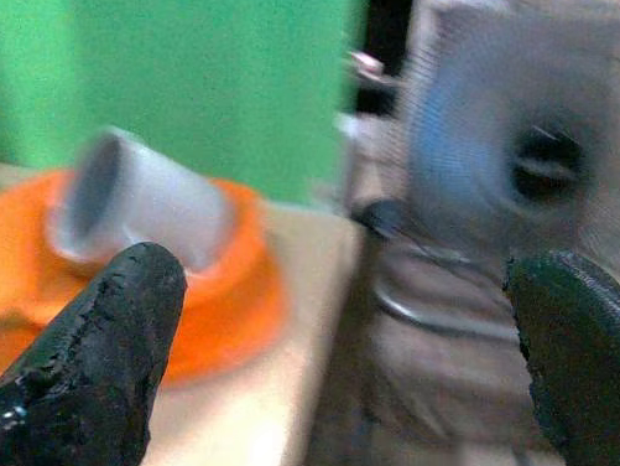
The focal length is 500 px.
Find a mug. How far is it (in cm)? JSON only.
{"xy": [140, 200], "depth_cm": 28.8}
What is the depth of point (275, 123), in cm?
44.1
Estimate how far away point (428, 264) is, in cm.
85.8
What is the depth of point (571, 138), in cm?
62.3
